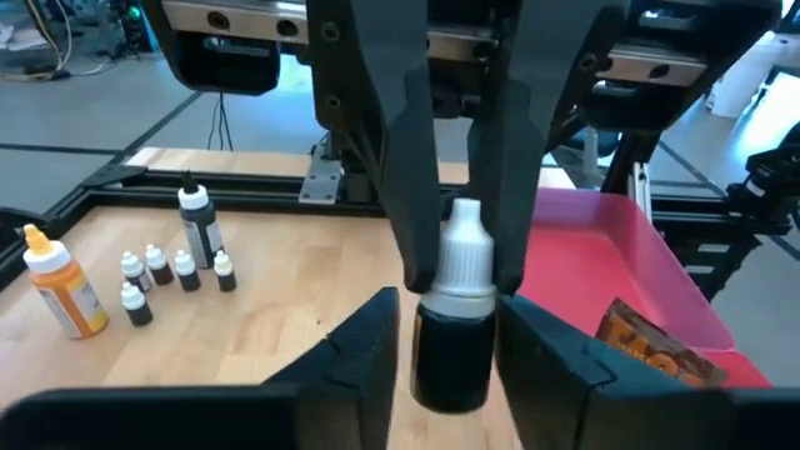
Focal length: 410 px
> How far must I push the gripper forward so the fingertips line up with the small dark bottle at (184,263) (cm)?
about 28.4 cm
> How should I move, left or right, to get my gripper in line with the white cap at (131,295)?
left
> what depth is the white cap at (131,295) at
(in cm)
about 37.7 cm
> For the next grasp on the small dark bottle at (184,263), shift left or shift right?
left
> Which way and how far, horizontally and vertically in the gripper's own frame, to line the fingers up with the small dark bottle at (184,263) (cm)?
left 23.9 cm, down 12.0 cm
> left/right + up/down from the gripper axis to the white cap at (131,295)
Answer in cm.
left 26.6 cm, down 13.2 cm
